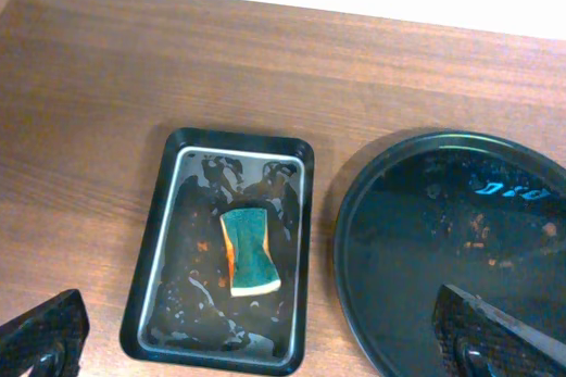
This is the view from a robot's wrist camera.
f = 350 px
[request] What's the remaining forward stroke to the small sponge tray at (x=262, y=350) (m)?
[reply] The approach depth from the fingertips to the small sponge tray at (x=262, y=350) is about 0.190 meters.
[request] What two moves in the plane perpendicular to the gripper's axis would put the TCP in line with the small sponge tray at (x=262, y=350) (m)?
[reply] To center the small sponge tray at (x=262, y=350) on the tool axis, the gripper moves 0.001 meters left and 0.258 meters down.
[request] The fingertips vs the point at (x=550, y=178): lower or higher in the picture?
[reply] The fingertips are lower in the picture.
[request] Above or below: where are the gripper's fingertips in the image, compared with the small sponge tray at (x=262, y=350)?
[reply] In the image, the gripper's fingertips are above the small sponge tray at (x=262, y=350).
